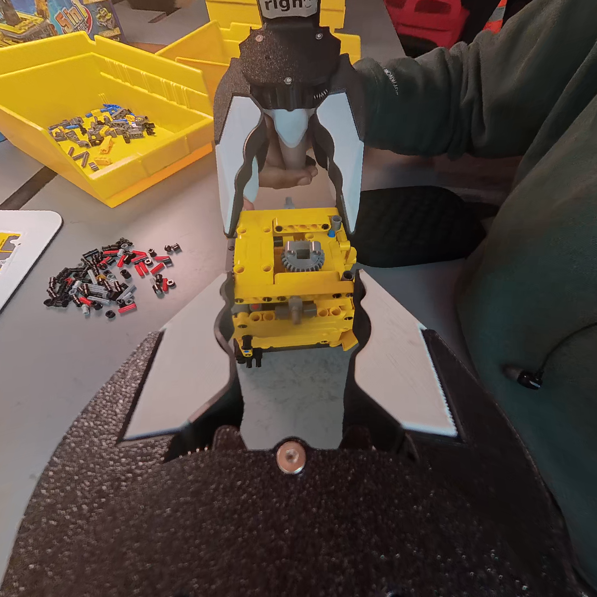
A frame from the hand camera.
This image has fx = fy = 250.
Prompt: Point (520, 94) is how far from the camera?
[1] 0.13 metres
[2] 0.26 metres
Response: [2] 0.26 metres

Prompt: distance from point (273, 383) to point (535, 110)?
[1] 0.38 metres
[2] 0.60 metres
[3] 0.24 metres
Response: [1] 0.38 metres

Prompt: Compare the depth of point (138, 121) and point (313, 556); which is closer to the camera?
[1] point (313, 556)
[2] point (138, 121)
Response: [1] point (313, 556)

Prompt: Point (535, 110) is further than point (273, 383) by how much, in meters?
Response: 0.04 metres.

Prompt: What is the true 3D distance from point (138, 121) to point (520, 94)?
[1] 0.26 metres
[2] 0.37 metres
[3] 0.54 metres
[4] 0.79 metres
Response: [3] 0.54 metres

